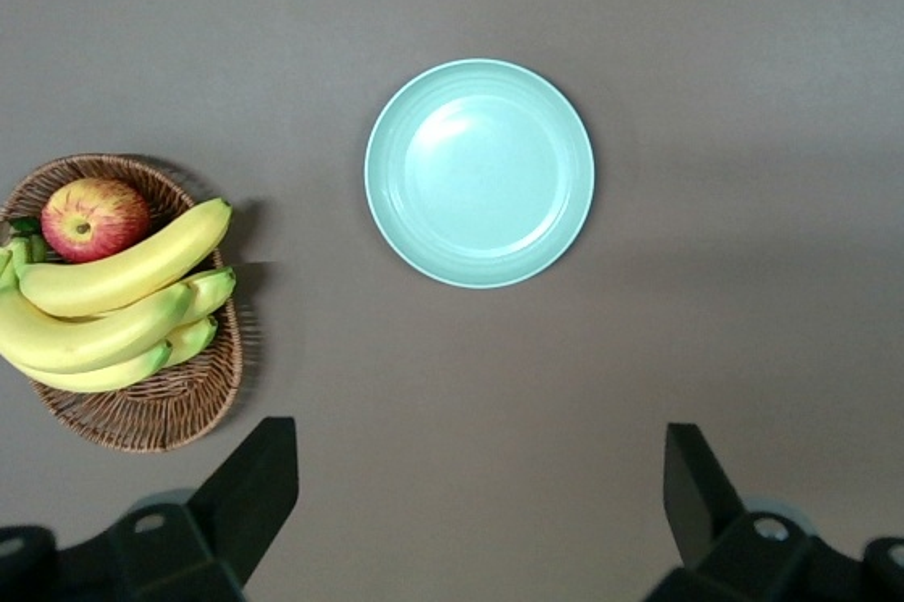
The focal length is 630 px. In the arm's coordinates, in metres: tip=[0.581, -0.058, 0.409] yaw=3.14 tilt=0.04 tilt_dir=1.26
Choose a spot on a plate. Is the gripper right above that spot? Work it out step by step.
Plate: at (478, 150)
Where the gripper would land: (516, 234)
Error right in the picture ~ -0.031 m
Error up in the picture ~ 0.076 m
Picture right, in the arm's axes = (cos(yaw), sin(yaw)) = (cos(3.14), sin(3.14)) = (-1.000, 0.002)
Picture up, in the arm's axes = (-sin(yaw), cos(yaw)) = (-0.002, -1.000)
Move = error right * picture right + error up * picture up = -0.031 * (-1.000, 0.002) + 0.076 * (-0.002, -1.000) = (0.031, -0.076) m
New position = tip + move = (0.581, -0.058) + (0.031, -0.076) = (0.612, -0.134) m
Distance to move = sqrt(0.031**2 + (-0.076)**2) = 0.082 m
Lined up (within 0.02 m)? 0.082 >= 0.02, so no
